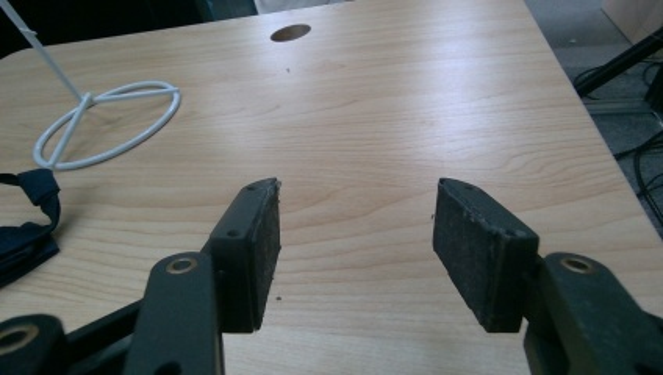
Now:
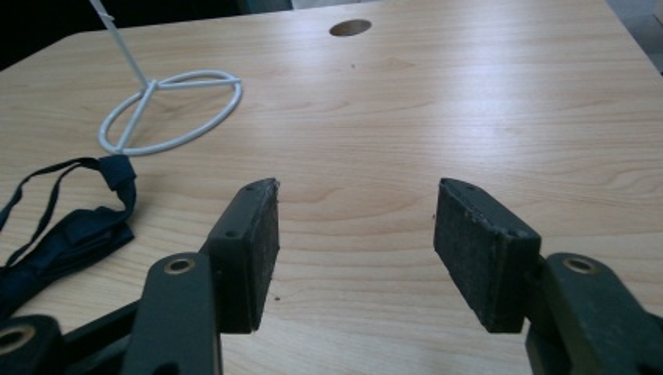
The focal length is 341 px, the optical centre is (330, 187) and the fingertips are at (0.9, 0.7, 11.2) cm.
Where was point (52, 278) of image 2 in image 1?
out of view
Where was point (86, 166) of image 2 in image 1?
[5, 182]
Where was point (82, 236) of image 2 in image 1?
[2, 252]
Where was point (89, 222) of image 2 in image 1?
[9, 238]
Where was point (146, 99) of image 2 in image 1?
[79, 113]
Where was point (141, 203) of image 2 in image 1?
[69, 216]
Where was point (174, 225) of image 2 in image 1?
[101, 236]
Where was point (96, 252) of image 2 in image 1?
[16, 267]
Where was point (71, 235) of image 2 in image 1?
out of view
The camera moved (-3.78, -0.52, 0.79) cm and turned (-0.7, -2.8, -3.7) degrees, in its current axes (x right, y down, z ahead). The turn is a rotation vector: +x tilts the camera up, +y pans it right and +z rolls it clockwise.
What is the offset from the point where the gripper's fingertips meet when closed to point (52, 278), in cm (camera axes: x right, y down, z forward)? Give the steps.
Same point in image 1: out of view, so can't triangulate
Depth by eye ~ 19.3 cm
Right of the camera ~ -15.9 cm
Down from the camera ~ 5.2 cm
Offset = (right, down, depth) - fingertips = (-15.9, 5.2, 19.3) - (0.9, 0.7, 11.2) = (-16.8, 4.5, 8.1) cm
Between the fingers? no
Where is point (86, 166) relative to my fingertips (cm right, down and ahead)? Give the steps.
Same point in image 1: (5, 182)
Lens distortion: small
Corrected for the turn = (5, 182) rotated by (0.7, 2.8, 3.7) degrees = (36, 159)
Parallax in x = 36 - 86 = -50 px
Pixels from centre = 36 - 330 = -294 px
Depth = (focal length * move right - pixels from centre * move ahead) / parallax = (341 * (-3.78) - (-294) * 0.79) / (-50) = (-1288.98 - (-232.26)) / (-50) = -1056.72 / (-50) = 21.1 cm
Right of the camera = (x - centre x) * depth / focal length = (86 - 330) * 21.1 / 341 = -15.1 cm
Down from the camera = (y - centre y) * depth / focal length = (166 - 187) * 21.1 / 341 = -1.3 cm
Offset = (right, down, depth) - fingertips = (-15.1, -1.3, 21.1) - (0.9, 0.7, 11.2) = (-16.0, -2.0, 9.9) cm
Between the fingers? no
